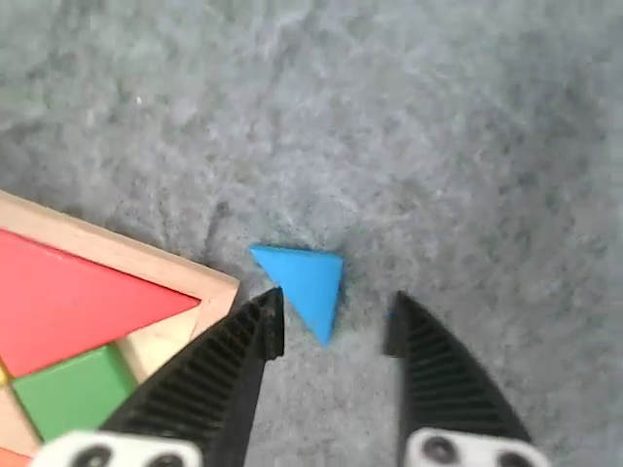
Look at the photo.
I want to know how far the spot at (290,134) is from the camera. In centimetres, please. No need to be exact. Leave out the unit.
16

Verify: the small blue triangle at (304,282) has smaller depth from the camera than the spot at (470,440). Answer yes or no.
no

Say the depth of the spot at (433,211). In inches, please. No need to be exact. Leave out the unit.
7

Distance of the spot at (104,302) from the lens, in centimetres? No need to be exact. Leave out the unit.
16

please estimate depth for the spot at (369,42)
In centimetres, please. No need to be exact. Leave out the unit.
16

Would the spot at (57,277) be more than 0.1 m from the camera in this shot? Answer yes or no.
yes

